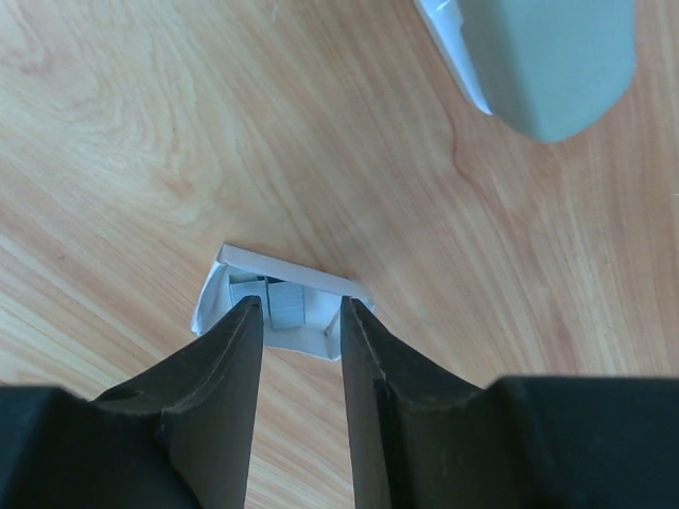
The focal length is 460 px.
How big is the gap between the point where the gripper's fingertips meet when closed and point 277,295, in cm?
1.3

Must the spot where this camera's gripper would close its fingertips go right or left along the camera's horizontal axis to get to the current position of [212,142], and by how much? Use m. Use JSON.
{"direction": "left", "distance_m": 0.019}

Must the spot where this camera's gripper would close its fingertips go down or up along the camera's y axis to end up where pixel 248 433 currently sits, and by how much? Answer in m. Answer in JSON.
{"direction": "down", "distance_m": 0.030}

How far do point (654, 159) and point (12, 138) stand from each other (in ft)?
0.701

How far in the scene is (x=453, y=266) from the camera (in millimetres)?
181

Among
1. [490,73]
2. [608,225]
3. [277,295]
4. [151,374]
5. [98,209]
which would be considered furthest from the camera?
[608,225]

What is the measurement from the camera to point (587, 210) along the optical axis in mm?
182

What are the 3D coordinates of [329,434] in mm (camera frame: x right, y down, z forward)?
(-5, 87, 220)

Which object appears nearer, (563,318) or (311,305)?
(311,305)

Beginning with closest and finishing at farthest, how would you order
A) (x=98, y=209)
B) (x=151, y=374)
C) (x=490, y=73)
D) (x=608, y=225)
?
1. (x=151, y=374)
2. (x=490, y=73)
3. (x=98, y=209)
4. (x=608, y=225)

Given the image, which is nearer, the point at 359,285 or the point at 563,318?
the point at 359,285

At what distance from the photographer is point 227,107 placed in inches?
5.03

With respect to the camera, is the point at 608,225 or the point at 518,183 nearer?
the point at 518,183

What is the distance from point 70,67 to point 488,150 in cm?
12.9

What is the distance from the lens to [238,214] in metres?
0.147

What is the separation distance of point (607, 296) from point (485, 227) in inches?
3.19

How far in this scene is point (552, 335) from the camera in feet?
0.716

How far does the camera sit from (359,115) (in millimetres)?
139

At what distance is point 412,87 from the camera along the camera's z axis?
5.46 inches

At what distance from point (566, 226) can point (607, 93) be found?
7.9cm

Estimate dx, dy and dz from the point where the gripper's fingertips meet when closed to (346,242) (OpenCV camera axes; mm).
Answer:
(21, -22, 14)

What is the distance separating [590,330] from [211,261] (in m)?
0.179

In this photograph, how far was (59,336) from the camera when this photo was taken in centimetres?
15.4

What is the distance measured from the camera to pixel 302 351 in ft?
0.553

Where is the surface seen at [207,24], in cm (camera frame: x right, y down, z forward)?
(-3.5, -6.0, 11.5)

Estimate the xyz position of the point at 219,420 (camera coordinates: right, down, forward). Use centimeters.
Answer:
(-2.1, 3.0, 7.9)

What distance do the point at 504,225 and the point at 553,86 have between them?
7.7 centimetres
